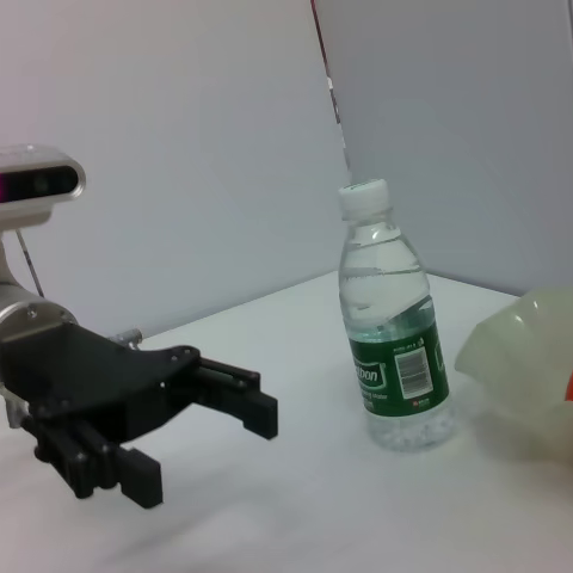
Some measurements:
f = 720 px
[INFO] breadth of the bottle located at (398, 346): 5.8 cm
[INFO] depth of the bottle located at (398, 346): 45.4 cm
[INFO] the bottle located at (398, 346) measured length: 17.7 cm
